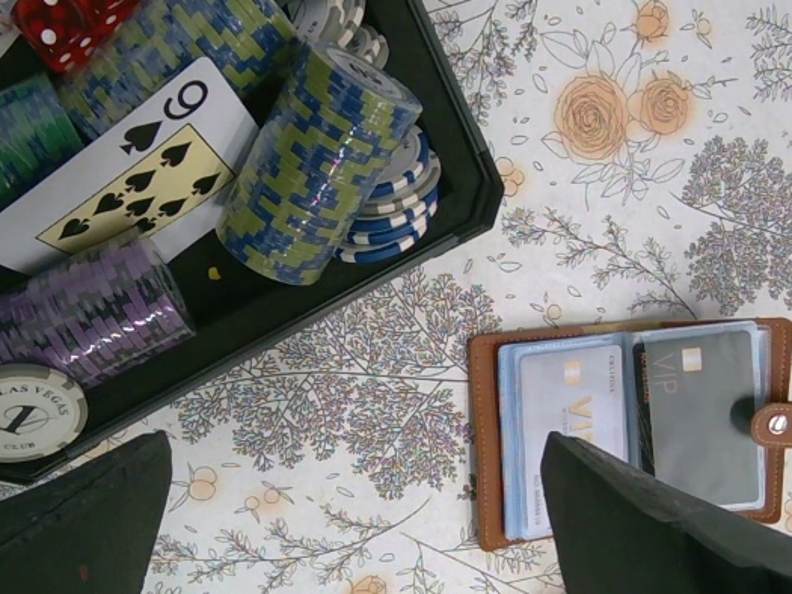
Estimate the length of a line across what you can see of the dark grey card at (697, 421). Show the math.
True size ≈ 4.6 cm
Edge pixels: (650, 424), (750, 418)
Apparent size = √((750 − 650)² + (424 − 418)²) = 100 px
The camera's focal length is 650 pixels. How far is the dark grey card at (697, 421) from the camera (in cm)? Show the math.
Depth = focal length × true size ÷ apparent size = 650 × 4.6 ÷ 100 = 29.9 cm
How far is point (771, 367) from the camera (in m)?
0.306
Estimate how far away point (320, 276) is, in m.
0.227
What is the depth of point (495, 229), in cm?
29.9
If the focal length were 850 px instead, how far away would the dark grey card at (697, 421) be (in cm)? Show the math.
Depth = focal length × true size ÷ apparent size = 850 × 4.6 ÷ 100 = 39.1 cm
